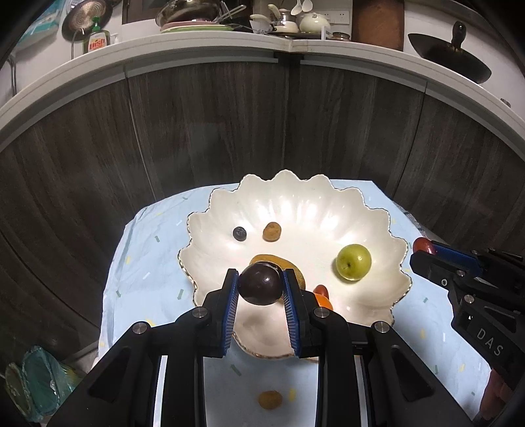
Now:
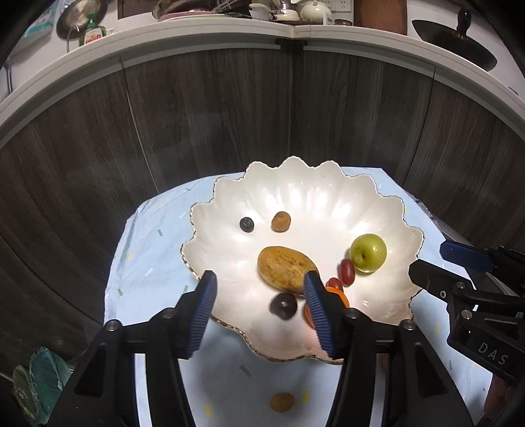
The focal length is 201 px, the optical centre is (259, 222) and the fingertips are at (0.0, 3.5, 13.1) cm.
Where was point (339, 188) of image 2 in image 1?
[328, 200]
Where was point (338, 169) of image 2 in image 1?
[328, 182]
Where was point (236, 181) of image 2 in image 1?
[231, 192]
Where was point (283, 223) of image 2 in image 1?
[273, 233]
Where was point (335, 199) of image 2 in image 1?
[324, 211]
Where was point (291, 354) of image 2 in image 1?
[278, 352]
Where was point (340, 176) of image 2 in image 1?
[329, 189]
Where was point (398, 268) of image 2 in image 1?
[381, 276]
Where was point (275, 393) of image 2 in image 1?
[263, 391]
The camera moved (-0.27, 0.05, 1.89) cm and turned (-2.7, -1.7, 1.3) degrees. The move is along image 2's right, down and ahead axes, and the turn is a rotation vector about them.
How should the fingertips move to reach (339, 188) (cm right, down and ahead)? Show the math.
Match in image 1: (328, 200)
Lens distortion: small
Without the rotation = (328, 200) rotated by (2.7, 1.7, -1.3) degrees = (335, 188)
Parallax in x = 335 - 339 = -4 px, too small to triangulate
Depth by eye: about 29.4 cm
Right of the camera: about 12.5 cm
Down from the camera: about -5.4 cm
Offset = (right, down, depth) - fingertips = (12.5, -5.4, 29.4) - (0.0, 3.5, 13.1) = (12.5, -8.9, 16.3) cm
Between the fingers? no
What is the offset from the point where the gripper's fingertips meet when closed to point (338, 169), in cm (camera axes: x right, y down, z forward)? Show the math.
Match in image 1: (328, 182)
Lens distortion: small
Without the rotation = (328, 182) rotated by (2.7, 1.7, -1.3) degrees = (334, 170)
Parallax in x = 334 - 338 = -4 px, too small to triangulate
Depth by eye: about 29.1 cm
Right of the camera: about 12.4 cm
Down from the camera: about -8.3 cm
Offset = (right, down, depth) - fingertips = (12.4, -8.3, 29.1) - (0.0, 3.5, 13.1) = (12.4, -11.8, 16.0) cm
Between the fingers? no
